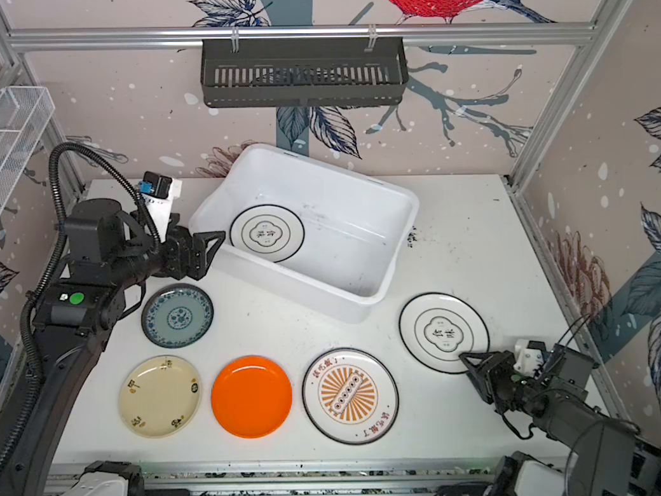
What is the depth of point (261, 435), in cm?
81.4
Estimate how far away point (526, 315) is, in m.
0.972
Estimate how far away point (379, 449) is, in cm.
81.1
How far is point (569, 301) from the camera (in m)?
1.056
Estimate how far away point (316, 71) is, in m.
1.079
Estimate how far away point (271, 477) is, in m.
0.808
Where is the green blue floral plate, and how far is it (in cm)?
(177, 315), 98.5 cm
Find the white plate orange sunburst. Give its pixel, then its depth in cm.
(349, 396), 87.0 cm
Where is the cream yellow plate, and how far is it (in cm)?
(160, 395), 88.2 cm
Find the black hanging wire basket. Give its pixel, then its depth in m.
(365, 72), 0.956 m
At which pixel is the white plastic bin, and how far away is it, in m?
(332, 240), 1.116 m
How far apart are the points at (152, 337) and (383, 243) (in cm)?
56.6
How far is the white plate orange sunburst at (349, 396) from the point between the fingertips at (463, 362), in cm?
23.7
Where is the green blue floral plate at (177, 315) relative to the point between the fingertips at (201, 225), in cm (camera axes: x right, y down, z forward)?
-9.0, 19.4, 24.6
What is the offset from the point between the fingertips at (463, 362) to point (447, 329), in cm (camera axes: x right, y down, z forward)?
-1.3, -5.1, 5.2
